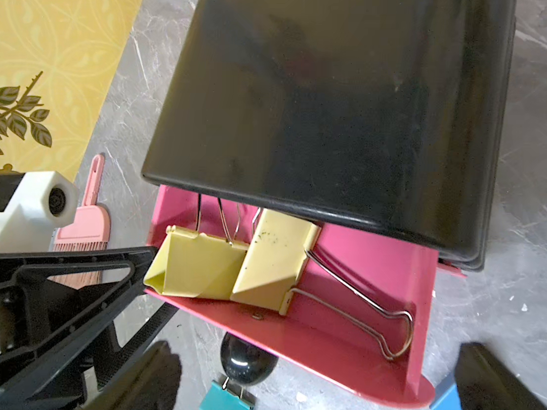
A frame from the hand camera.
(1) Should the pale yellow folding binder clip @ (286, 236) be moved right in order to line up with the stationary gripper?
Solution: Yes
(2) Which way along the left-right axis of the frame is the hand from the blue clip @ (227, 409)?
Solution: Right
(3) Which vertical direction in the image is the blue clip @ (227, 409) from the pale yellow folding binder clip @ (286, 236)? Answer up or down.
Solution: Down
(4) In the direction the gripper is pointing, would moving 8 inches leave the fingertips short of the blue clip @ (227, 409)?
Solution: No
(5) Is it true that advancing the gripper 5 inches would make its fingertips undershoot the pale yellow folding binder clip @ (286, 236)?
Solution: No
